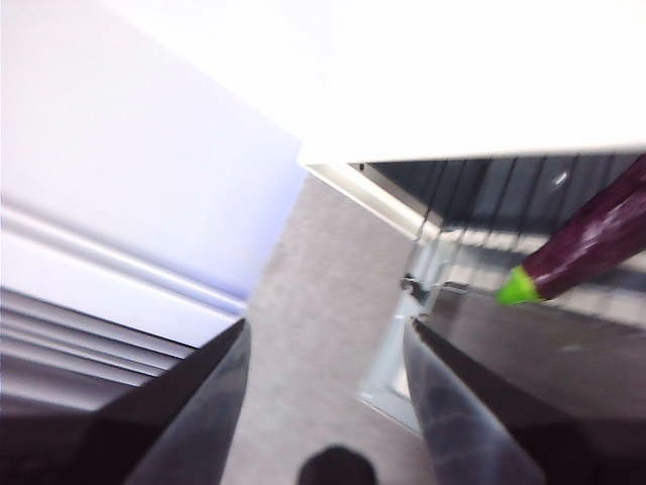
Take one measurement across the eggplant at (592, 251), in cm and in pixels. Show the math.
True size ≈ 3.5 cm
Edge pixels: (566, 221), (608, 269)
Size in pixels = √((608 − 566)² + (269 − 221)²) = 64 px
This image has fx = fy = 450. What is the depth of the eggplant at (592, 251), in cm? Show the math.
Distance = focal length × true size ÷ size in pixels = 450 × 3.5 ÷ 64 = 24.6 cm
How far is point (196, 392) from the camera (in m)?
0.086
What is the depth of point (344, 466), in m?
0.165
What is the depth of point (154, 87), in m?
1.105
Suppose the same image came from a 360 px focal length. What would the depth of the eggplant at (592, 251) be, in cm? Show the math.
Distance = focal length × true size ÷ size in pixels = 360 × 3.5 ÷ 64 = 19.7 cm
